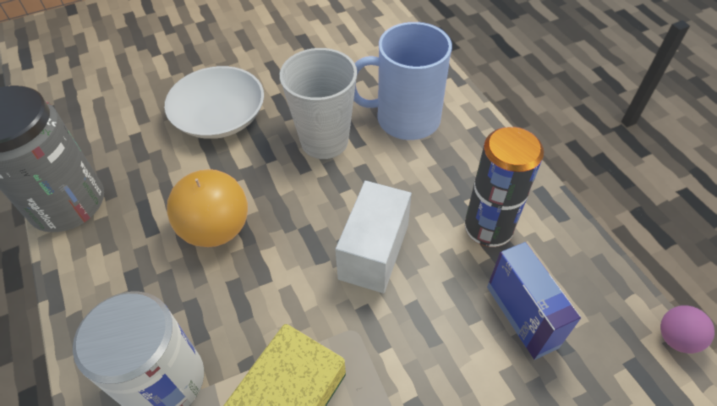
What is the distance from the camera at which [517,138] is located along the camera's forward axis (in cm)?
49.9

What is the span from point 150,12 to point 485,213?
61.3cm

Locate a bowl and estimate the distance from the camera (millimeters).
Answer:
[214,101], 719 millimeters

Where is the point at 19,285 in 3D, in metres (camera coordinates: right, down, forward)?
(-0.986, 0.239, 1.605)

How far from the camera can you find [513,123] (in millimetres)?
1958

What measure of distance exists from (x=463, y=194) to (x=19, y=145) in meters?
0.45

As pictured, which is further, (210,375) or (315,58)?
(315,58)

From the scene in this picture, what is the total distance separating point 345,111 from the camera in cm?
60.6

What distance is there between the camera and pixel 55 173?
54.5 cm

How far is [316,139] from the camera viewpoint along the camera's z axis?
63.0cm

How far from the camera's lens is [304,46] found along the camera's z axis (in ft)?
2.59

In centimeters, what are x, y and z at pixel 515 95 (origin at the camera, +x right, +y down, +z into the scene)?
(57.9, -39.8, 204.2)

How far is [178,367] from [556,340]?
0.32m

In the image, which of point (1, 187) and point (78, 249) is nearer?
point (1, 187)

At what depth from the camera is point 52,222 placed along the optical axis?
587 mm

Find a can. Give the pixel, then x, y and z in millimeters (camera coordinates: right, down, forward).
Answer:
(502,184), at (130, -16, 500)

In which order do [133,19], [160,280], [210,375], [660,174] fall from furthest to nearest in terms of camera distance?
[660,174] → [133,19] → [160,280] → [210,375]

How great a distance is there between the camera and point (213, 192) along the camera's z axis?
0.55 meters

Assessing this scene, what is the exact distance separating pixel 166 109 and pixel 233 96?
0.295ft
